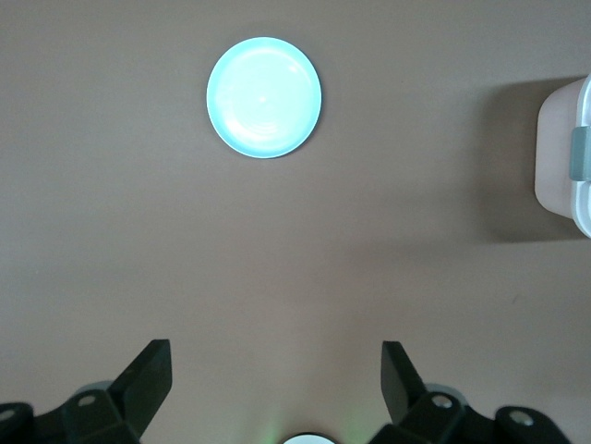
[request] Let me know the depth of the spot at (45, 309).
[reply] It's roughly 68.6 cm from the lens.
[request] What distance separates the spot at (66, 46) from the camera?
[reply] Close to 59.2 cm.
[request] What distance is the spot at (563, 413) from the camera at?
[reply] It's 65.7 cm away.
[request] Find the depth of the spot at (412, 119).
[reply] Maybe 57.8 cm.
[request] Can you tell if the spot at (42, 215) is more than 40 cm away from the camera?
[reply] yes
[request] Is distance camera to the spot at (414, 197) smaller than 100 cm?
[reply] yes
